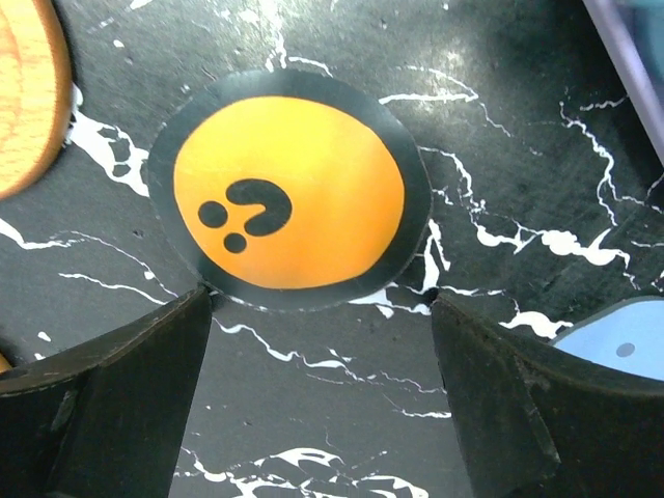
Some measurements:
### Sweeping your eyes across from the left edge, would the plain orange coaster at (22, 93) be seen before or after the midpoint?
Before.

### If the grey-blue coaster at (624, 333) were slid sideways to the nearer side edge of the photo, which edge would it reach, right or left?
Right.

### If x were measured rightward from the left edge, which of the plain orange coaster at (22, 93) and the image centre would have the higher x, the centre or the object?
The centre.

